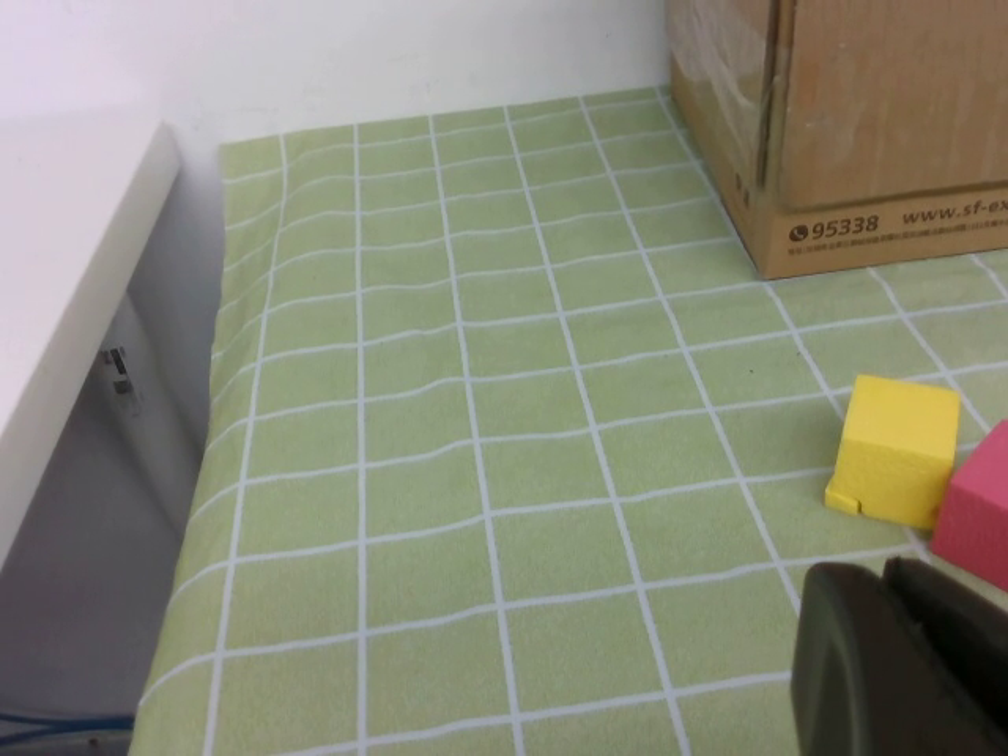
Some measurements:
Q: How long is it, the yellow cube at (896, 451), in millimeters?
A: 51 millimeters.
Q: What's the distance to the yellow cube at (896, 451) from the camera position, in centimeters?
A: 32.7 centimeters.
